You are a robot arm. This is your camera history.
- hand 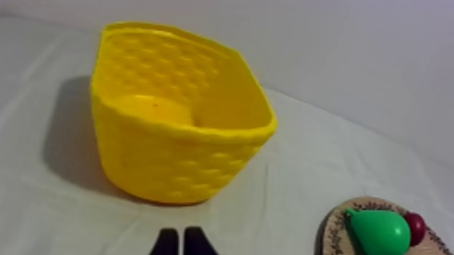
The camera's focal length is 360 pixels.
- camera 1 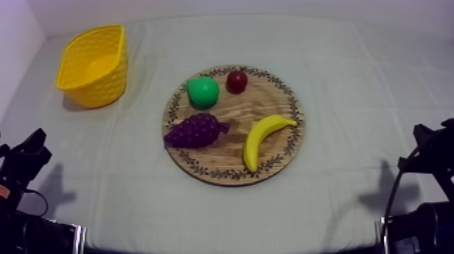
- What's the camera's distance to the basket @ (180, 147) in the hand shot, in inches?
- Somewhere near 12.7 inches.
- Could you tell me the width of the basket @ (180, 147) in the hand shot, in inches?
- 7.0 inches, roughly.
